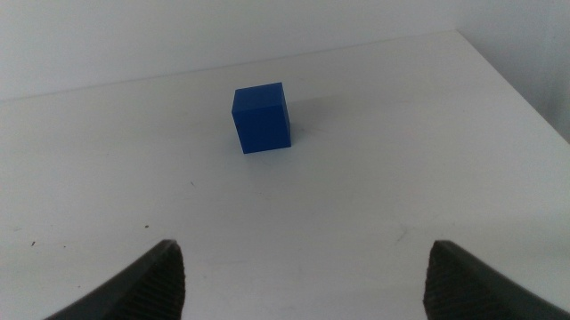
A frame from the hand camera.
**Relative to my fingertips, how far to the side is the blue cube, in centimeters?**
3.1 left

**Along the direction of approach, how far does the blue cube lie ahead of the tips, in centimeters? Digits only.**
28.7

